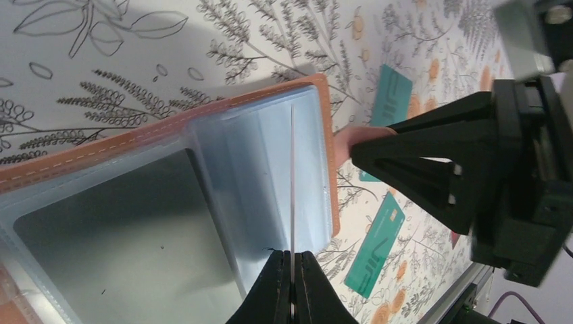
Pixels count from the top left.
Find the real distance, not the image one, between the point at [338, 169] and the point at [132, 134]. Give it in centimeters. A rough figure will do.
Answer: 13
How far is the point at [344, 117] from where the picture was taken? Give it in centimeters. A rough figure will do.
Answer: 19
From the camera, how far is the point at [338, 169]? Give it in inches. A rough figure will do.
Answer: 8
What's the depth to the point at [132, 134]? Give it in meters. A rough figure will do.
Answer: 0.10
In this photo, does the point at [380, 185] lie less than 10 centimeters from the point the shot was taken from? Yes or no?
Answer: No
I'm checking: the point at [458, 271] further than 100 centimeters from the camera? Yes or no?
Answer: No
